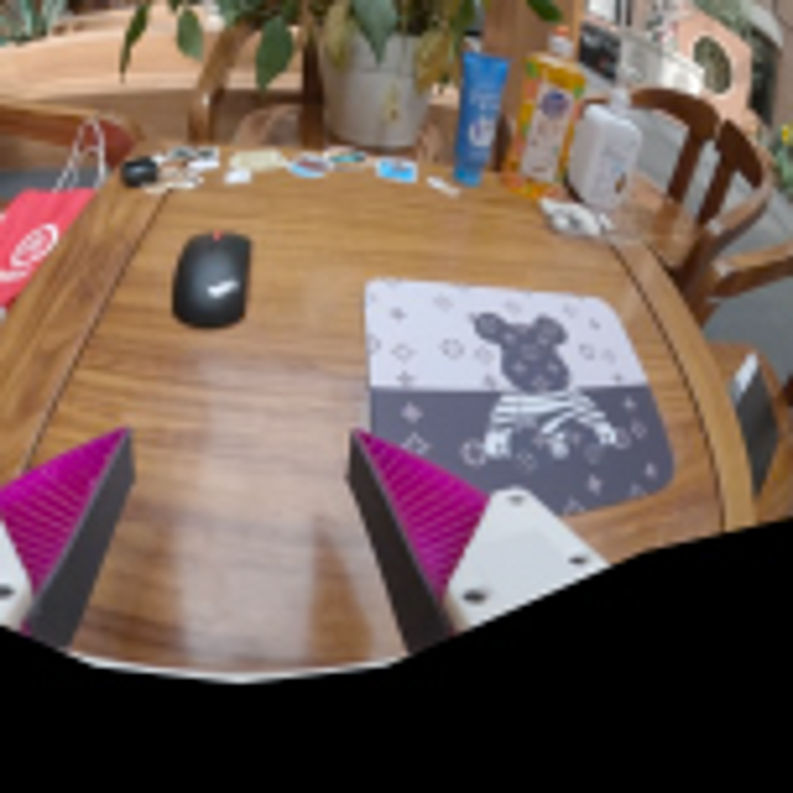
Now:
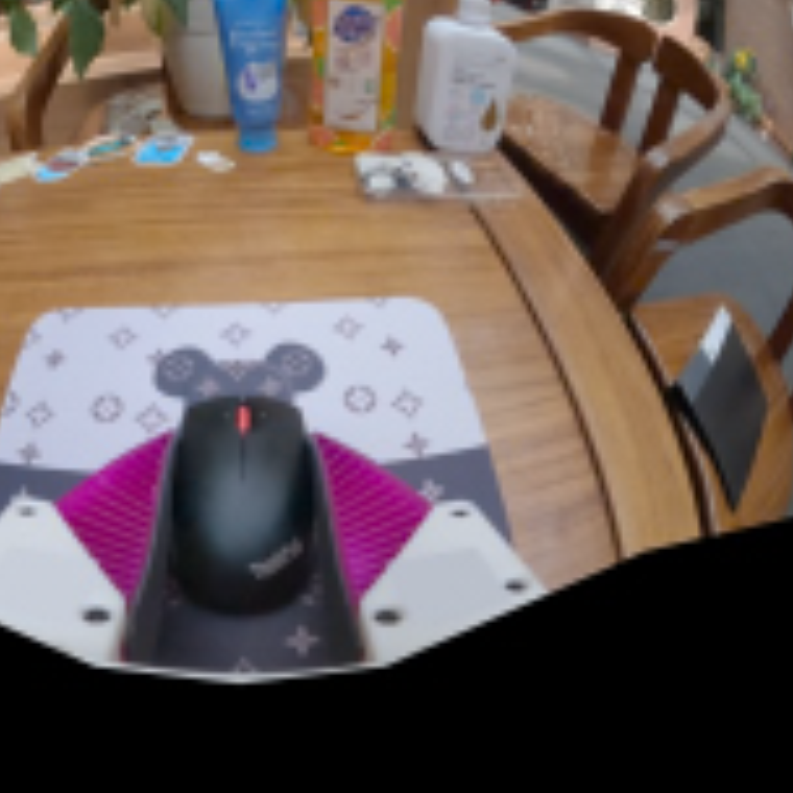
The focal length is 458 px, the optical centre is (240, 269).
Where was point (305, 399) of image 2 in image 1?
[562, 349]
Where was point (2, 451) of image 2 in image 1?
[381, 379]
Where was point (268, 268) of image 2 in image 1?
[513, 269]
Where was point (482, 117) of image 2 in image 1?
[616, 183]
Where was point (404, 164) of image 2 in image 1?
[572, 211]
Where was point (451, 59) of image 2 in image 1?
[603, 139]
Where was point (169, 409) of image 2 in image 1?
[492, 350]
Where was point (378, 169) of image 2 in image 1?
[557, 212]
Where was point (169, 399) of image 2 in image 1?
[490, 344]
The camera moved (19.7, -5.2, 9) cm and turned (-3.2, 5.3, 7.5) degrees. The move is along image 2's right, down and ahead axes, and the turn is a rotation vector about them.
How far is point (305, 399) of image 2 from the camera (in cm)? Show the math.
In image 1: (562, 349)
Lens distortion: too large to triangulate
Estimated depth ≈ 22.4 cm
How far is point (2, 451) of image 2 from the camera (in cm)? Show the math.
In image 1: (381, 379)
Lens distortion: too large to triangulate
Estimated depth ≈ 20.4 cm
